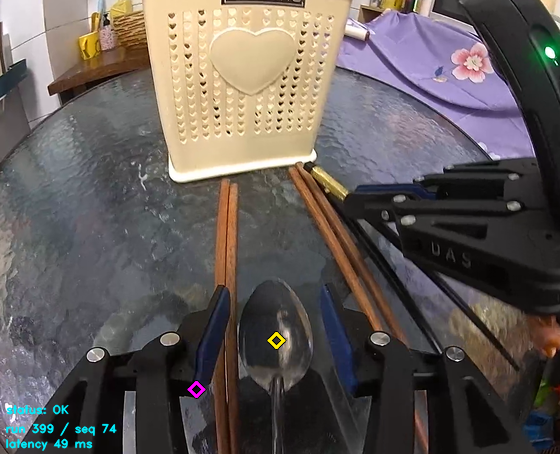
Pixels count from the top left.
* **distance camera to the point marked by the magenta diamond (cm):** 6.1
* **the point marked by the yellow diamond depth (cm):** 9.9
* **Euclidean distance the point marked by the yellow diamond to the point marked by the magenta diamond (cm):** 4.3
